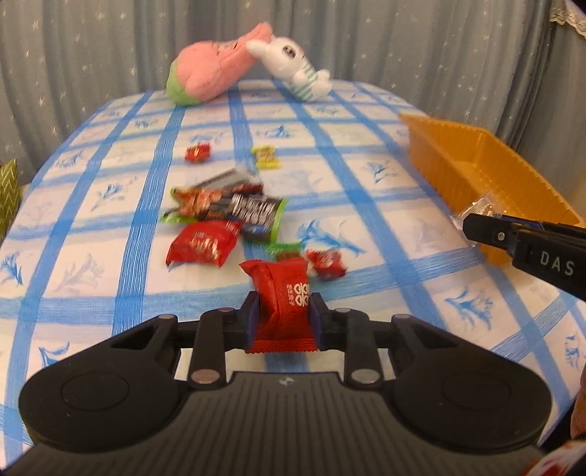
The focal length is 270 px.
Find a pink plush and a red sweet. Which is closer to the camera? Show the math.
Pink plush: at (206, 66), depth ≈ 42.5 cm
Red sweet: at (204, 242), depth ≈ 20.2 cm
Comparison: 20.2 < 42.5
Closer to the camera: red sweet
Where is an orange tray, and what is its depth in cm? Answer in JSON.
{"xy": [489, 171], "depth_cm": 37.4}
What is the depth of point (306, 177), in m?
0.32
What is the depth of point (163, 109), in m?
0.49
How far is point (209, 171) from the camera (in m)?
0.32
